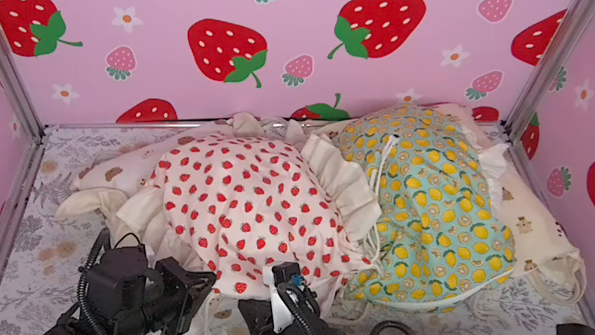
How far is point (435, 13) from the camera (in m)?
1.05
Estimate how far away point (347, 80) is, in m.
1.20
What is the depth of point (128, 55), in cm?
113.3
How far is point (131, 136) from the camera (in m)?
1.23
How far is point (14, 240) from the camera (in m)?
1.05
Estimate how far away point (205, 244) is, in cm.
79.7
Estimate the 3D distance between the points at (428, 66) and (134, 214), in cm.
74.3
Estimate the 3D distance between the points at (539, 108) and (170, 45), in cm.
87.4
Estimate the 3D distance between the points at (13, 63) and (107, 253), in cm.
70.3
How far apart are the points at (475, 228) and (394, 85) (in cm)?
49.5
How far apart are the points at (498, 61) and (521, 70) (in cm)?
6.2
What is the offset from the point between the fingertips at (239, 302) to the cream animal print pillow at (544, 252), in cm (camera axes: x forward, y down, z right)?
15.3, -5.4, 56.2
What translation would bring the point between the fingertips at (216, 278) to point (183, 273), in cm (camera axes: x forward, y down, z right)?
-3.7, -1.3, -4.5
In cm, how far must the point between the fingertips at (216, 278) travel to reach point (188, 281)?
10.5
